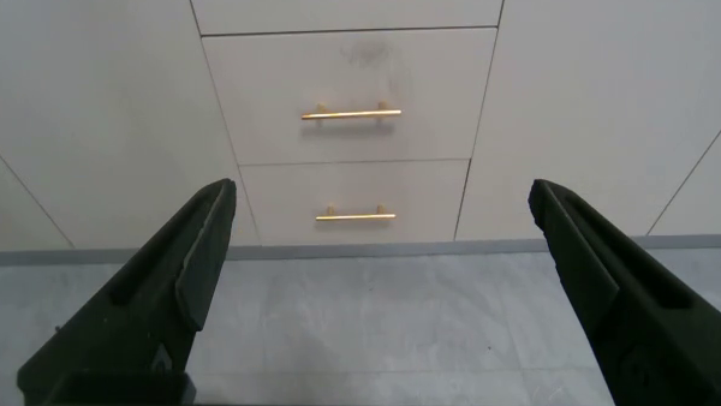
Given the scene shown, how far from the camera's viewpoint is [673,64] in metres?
0.556

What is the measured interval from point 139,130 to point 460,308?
0.690 meters

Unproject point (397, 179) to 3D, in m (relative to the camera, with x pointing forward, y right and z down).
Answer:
(0.698, 0.064, -0.042)

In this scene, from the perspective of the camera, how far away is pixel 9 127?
2.013 ft

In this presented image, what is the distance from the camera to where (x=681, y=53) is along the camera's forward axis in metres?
0.544

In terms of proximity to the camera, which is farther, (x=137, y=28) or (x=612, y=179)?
(x=612, y=179)

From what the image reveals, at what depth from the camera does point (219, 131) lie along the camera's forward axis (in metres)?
0.613

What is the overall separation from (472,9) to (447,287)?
22.40 inches

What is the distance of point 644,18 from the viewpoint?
0.510 metres

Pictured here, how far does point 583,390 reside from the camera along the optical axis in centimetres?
72.9

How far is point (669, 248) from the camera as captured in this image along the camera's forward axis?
913 mm

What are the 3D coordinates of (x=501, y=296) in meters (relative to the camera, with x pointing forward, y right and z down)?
(0.847, 0.302, 0.200)

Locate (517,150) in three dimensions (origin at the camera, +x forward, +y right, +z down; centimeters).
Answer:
(66.3, 26.3, -8.8)

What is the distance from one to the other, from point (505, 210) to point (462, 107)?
265mm

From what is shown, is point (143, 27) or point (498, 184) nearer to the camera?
point (143, 27)

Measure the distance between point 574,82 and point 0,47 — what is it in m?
0.803

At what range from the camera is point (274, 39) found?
0.515 meters

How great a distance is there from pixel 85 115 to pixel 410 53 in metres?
0.499

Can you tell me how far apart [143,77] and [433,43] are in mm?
408

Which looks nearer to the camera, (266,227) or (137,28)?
(137,28)

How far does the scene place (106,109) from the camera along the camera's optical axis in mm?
587
